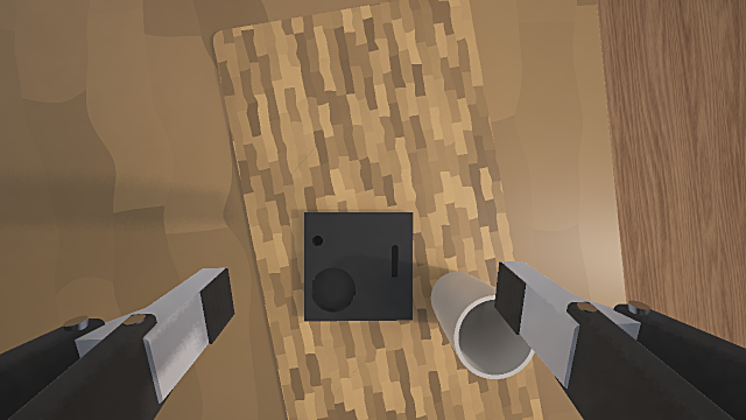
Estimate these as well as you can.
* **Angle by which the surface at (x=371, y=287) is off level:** 0°
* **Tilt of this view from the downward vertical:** 2°
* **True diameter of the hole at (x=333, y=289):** 4cm
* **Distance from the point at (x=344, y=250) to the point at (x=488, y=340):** 12cm
